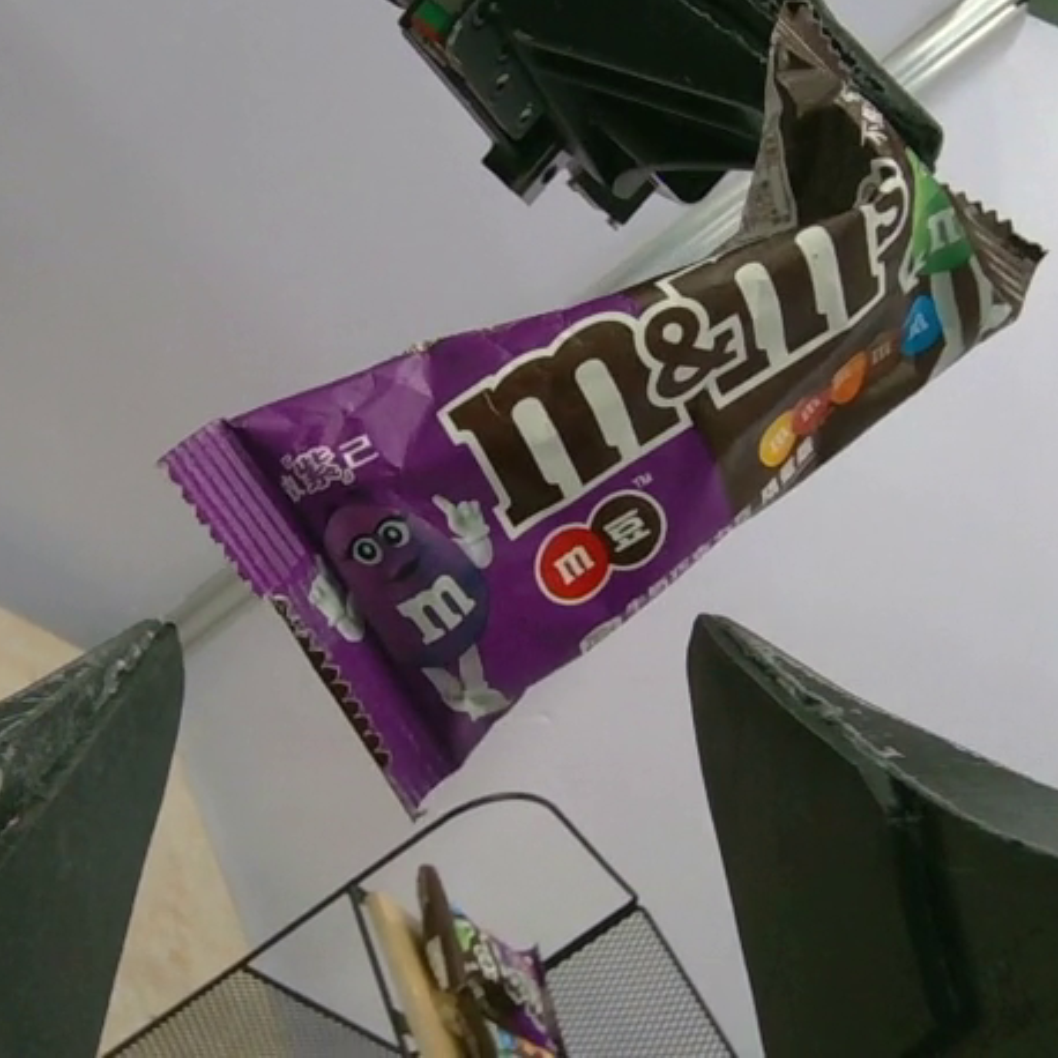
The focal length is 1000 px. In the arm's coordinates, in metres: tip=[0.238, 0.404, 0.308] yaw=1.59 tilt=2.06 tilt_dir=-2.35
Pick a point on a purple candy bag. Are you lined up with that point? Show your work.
Purple candy bag: pixel (458, 504)
Spot straight below the gripper: (436, 647)
Error right in the image: about -0.014 m, ignoring height (the point only appears right of the landing spot because of the viewpoint)
Error up in the image: about -0.024 m, ignoring height (the point only appears above the landing spot because of the viewpoint)
Image right, in the arm's axes = (cos(yaw), sin(yaw)) = (cos(1.59), sin(1.59)) = (-0.019, 1.000)
Image up, in the arm's axes = (-sin(yaw), cos(yaw)) = (-1.000, -0.019)
Move = error right * image right + error up * image up = -0.014 * (-0.019, 1.000) + (-0.024) * (-1.000, -0.019) = (0.024, -0.014) m
New position = tip + move = (0.238, 0.404) + (0.024, -0.014) = (0.262, 0.390) m
Distance to move = sqrt(0.024^2 + (-0.014)^2) = 0.028 m
Lined up (within 0.02 m)? 0.028 >= 0.02, so no
